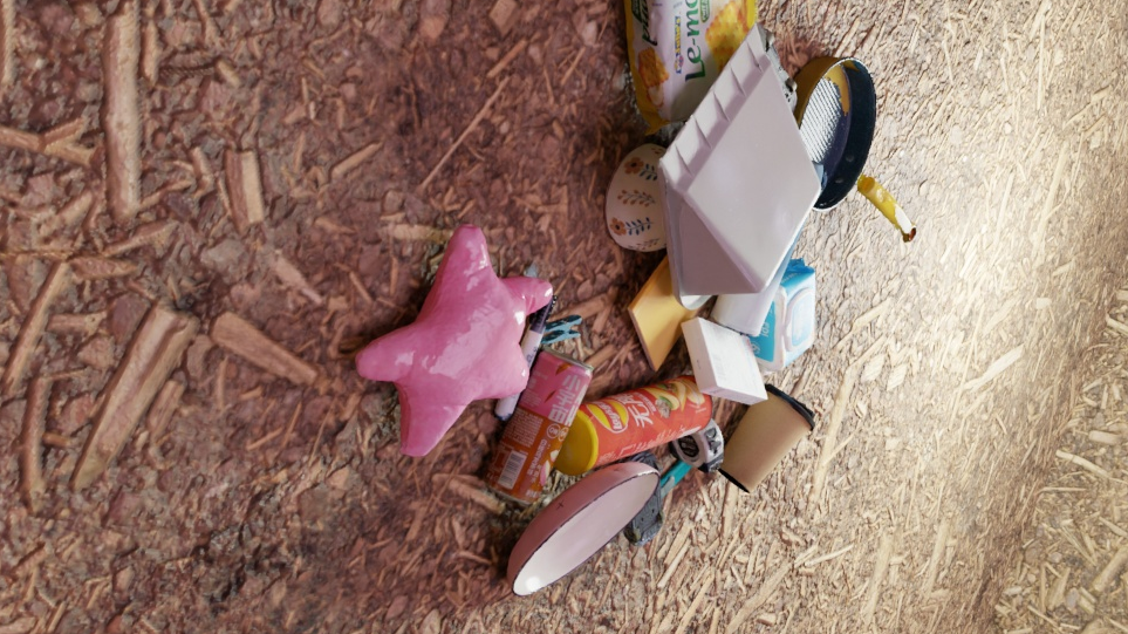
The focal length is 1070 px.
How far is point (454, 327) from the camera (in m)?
0.896
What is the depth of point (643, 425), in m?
1.135
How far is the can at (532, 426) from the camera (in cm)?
105.4
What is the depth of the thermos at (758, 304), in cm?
127.3
